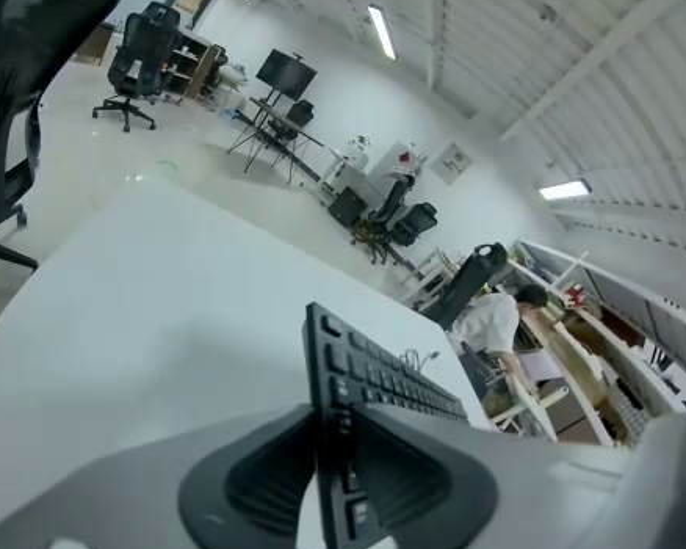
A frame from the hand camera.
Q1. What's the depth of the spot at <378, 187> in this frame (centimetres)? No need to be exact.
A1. 398 centimetres.

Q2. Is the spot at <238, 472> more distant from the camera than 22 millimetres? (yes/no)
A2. Yes.

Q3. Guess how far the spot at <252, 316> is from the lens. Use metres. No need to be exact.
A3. 0.28 metres.

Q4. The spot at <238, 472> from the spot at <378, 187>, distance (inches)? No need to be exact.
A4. 168 inches.

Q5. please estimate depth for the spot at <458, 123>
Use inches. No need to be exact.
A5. 145 inches.

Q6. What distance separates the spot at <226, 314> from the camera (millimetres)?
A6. 253 millimetres.

